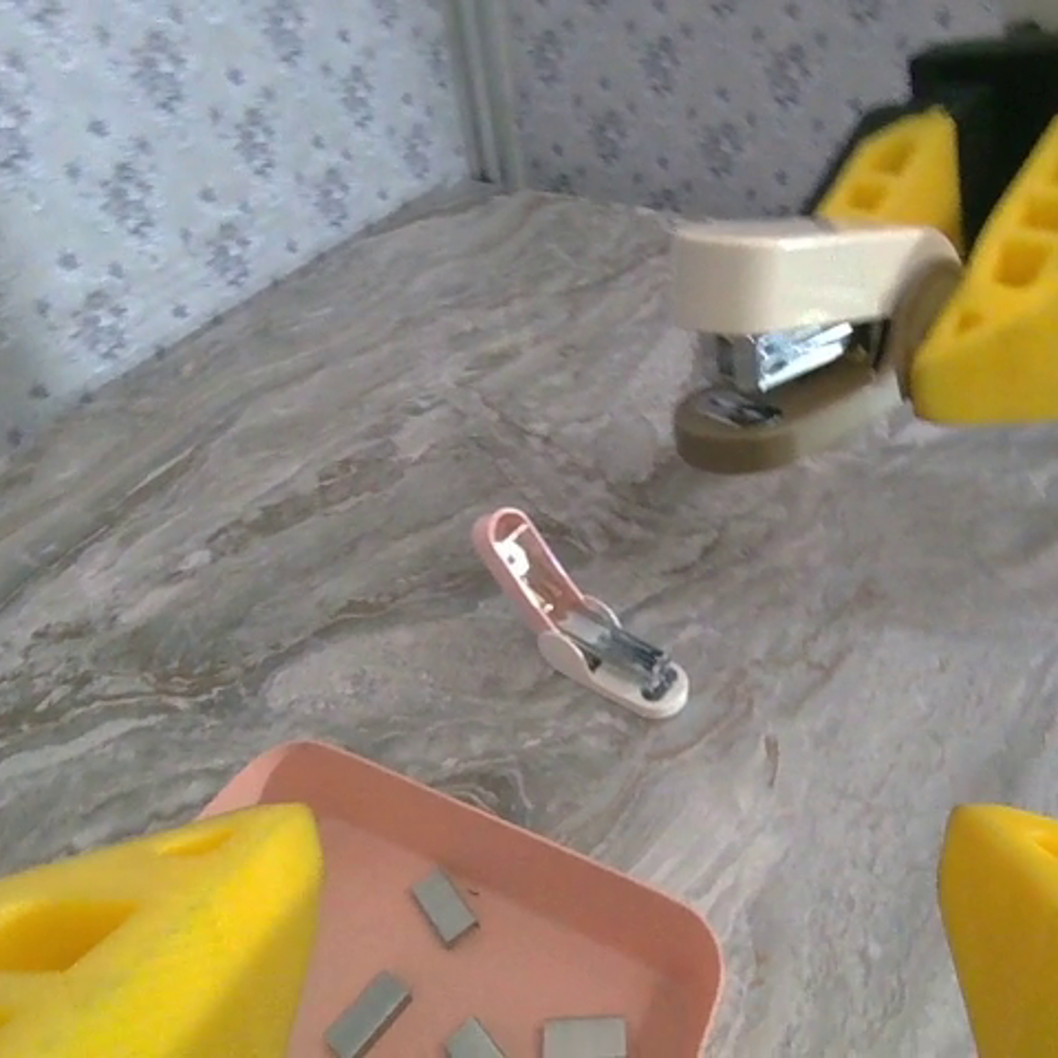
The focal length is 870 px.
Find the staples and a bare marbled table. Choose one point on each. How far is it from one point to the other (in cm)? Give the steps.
Staples: at (439, 902), depth: about 30.3 cm
Bare marbled table: at (232, 508), depth: about 48.3 cm
Difference across the image: about 21.0 cm
Depth difference = 48.3 - 30.3 = 18.0 cm
Distance = sqrt(difference across the image^2 + depth difference^2) = sqrt(21.0^2 + 18.0^2) = 27.7 cm
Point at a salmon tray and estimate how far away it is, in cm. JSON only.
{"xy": [565, 865], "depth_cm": 27.7}
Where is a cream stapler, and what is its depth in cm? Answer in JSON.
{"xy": [794, 265], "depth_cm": 14.1}
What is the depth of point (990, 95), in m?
0.196
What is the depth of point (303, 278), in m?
0.695
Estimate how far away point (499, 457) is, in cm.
50.3
